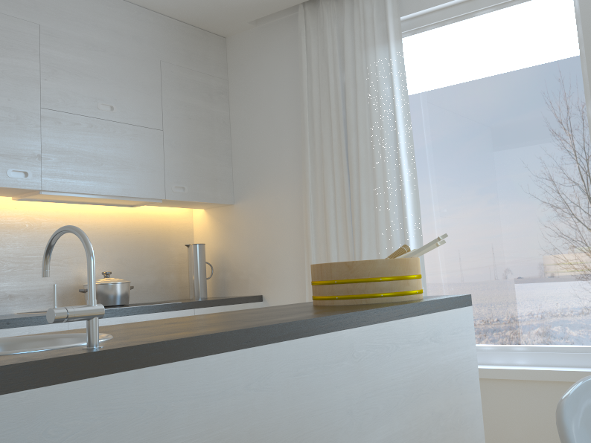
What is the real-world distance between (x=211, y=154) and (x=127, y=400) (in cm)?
322

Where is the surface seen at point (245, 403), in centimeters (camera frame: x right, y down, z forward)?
(-10, 36, 133)

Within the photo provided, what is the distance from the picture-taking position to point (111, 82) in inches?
144

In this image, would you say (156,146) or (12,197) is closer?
(12,197)

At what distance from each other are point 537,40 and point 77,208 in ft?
8.85

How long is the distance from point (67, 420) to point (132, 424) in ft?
0.41

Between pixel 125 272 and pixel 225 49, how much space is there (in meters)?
1.63

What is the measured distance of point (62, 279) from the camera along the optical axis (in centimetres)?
373

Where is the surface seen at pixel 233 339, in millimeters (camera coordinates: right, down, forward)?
(-123, 233, 1319)

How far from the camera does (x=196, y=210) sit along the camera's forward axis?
4.57 m

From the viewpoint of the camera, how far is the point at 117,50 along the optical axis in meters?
3.70

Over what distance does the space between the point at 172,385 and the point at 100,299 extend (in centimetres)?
261

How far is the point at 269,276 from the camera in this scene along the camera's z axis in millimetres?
4170

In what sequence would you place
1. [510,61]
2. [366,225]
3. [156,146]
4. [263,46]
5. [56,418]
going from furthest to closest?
1. [263,46]
2. [156,146]
3. [366,225]
4. [510,61]
5. [56,418]

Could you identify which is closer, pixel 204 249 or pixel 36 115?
pixel 36 115

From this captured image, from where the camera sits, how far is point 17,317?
2.90m

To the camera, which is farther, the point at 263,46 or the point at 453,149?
the point at 263,46

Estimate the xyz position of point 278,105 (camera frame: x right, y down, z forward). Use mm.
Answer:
(-111, -738, 4168)

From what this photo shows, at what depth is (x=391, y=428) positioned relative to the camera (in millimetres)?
1773

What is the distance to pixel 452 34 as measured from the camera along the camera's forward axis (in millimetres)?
3564

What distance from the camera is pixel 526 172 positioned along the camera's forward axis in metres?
3.31

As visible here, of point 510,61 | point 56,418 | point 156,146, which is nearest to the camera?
point 56,418

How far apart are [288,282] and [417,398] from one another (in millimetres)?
2205
